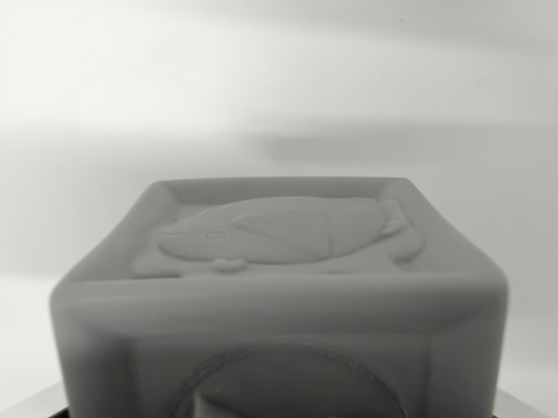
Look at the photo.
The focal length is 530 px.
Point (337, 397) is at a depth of 0.075m.
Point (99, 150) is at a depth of 0.150m.
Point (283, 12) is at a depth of 0.139m.
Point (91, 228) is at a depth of 0.157m.
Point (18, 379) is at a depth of 0.171m.
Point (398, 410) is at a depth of 0.077m.
